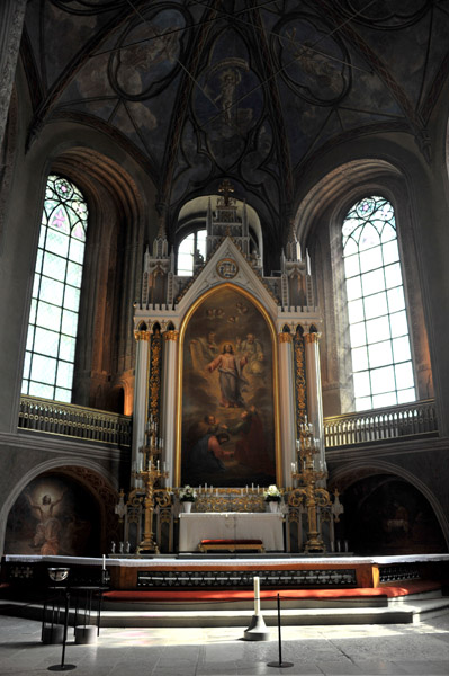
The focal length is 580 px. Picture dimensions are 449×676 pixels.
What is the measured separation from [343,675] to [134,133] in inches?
663

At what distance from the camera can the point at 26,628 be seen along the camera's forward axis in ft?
26.3

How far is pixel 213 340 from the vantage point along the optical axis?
16.3m

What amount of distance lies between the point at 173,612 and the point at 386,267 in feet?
41.5

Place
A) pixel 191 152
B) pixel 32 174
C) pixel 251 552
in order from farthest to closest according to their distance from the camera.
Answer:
pixel 191 152 > pixel 32 174 > pixel 251 552

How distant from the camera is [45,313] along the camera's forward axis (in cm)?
1689

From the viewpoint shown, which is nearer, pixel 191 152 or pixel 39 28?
pixel 39 28

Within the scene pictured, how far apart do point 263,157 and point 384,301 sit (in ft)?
21.1

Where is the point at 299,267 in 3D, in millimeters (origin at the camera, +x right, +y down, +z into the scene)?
(2195, -2048, 16875)

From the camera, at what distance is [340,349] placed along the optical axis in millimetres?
17797

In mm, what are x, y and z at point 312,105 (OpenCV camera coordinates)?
(2790, -7386, 18422)

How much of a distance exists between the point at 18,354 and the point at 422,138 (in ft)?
40.2

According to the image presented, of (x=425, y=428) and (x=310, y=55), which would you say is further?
(x=310, y=55)

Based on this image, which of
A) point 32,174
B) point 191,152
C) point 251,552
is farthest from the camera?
point 191,152

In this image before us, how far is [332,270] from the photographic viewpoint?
1892 centimetres

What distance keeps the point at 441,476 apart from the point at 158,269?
364 inches

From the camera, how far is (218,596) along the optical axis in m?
8.45

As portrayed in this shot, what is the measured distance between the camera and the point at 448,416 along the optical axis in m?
13.7

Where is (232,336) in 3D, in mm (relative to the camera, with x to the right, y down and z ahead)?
(223, -48, 16391)

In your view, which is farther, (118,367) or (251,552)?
(118,367)

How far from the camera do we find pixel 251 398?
15.7 m

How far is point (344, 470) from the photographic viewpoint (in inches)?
600

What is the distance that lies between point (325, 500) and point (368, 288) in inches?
275
